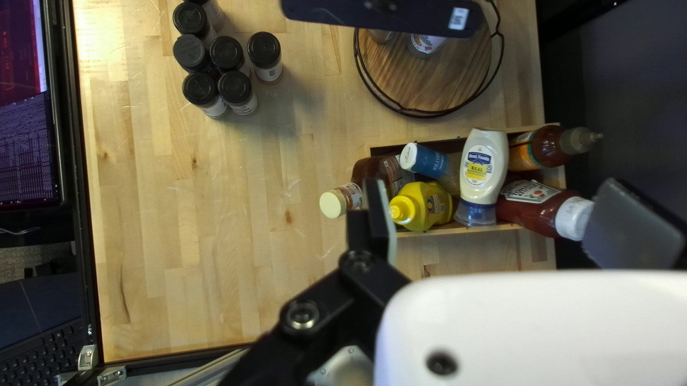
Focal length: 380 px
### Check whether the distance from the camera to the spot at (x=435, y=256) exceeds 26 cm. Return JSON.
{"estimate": true}

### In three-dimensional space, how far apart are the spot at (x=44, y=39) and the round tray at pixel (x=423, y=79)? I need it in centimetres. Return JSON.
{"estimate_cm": 58.6}

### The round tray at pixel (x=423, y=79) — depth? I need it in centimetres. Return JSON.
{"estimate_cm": 61.6}

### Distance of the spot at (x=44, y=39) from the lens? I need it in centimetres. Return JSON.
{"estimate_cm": 56.5}

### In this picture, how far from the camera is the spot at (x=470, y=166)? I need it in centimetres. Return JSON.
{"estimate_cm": 52.3}

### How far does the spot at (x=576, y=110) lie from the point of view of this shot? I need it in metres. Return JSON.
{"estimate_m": 0.800}

